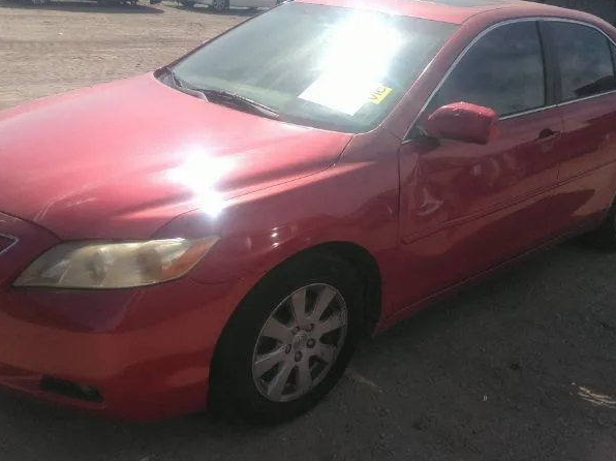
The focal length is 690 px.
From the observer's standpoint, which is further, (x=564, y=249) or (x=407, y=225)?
(x=564, y=249)

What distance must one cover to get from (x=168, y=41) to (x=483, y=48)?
10.3 metres

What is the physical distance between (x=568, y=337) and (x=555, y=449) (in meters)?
0.98

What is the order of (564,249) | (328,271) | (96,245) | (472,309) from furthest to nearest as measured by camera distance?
(564,249), (472,309), (328,271), (96,245)

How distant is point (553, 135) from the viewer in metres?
3.57

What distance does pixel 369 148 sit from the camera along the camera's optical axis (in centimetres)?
273

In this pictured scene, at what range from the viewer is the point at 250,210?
2.33 meters

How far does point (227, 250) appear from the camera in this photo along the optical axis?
2264mm

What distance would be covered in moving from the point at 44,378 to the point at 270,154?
1093 mm

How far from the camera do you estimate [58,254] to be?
219 centimetres

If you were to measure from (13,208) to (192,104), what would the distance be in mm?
1058

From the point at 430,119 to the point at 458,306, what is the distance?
1.37m

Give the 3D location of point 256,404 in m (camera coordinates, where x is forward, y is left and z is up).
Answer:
(2.58, 0.19, -0.64)

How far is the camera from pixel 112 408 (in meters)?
2.28

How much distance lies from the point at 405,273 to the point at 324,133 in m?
0.69

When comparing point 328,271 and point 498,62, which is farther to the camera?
point 498,62

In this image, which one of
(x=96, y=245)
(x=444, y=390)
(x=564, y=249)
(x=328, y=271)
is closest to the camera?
(x=96, y=245)

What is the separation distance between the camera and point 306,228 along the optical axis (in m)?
2.45

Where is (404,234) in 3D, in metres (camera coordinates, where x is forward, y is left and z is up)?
(2.87, -0.40, -0.01)

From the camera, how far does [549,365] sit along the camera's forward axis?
3354 mm

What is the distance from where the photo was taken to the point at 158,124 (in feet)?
9.44

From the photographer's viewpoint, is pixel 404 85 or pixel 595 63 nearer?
pixel 404 85

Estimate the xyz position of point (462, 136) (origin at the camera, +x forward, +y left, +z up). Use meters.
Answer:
(2.79, -0.62, 0.38)
